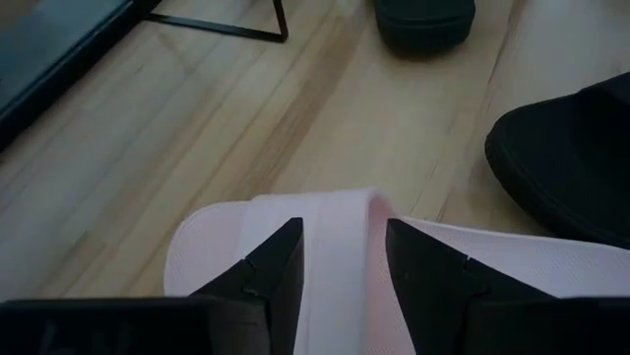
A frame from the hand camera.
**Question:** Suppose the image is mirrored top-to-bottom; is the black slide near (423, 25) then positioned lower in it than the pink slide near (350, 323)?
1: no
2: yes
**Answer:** 2: yes

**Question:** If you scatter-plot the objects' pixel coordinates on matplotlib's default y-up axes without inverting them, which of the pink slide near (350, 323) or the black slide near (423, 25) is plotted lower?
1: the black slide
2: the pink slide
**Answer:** 1: the black slide

